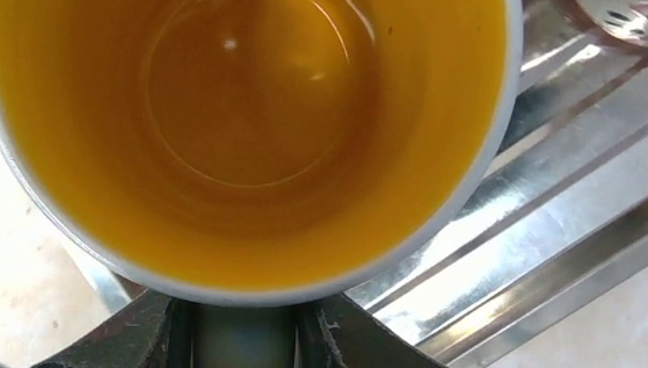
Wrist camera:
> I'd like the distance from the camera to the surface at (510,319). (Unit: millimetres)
256 millimetres.
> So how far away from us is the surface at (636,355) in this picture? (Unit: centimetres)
That's 25.9 centimetres.
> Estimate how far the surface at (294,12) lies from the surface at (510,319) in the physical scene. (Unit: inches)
6.7 inches
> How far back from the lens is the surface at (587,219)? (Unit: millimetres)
The camera is 254 millimetres from the surface at (587,219).
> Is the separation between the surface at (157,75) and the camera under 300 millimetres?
yes
